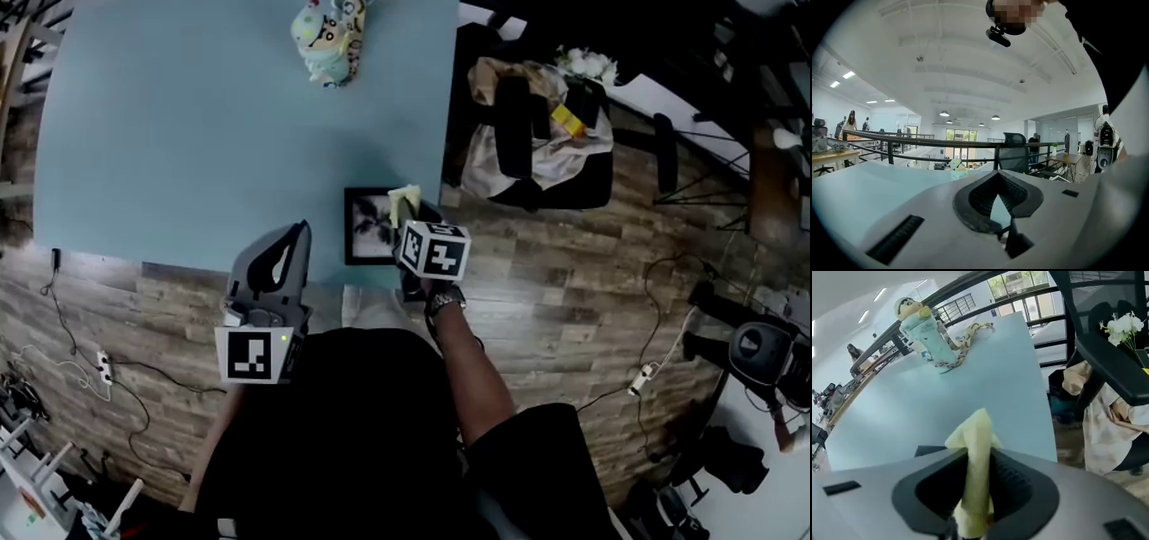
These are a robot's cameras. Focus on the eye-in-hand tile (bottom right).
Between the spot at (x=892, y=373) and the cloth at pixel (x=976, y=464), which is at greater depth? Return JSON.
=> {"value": "spot at (x=892, y=373)"}
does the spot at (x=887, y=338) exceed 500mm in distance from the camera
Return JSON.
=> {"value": true}
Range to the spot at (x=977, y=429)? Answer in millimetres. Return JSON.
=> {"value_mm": 103}
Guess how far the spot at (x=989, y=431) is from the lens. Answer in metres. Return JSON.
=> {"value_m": 0.105}
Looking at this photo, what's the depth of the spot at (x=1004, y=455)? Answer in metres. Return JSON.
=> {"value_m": 0.090}
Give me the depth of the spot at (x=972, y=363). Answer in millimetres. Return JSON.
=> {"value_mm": 306}
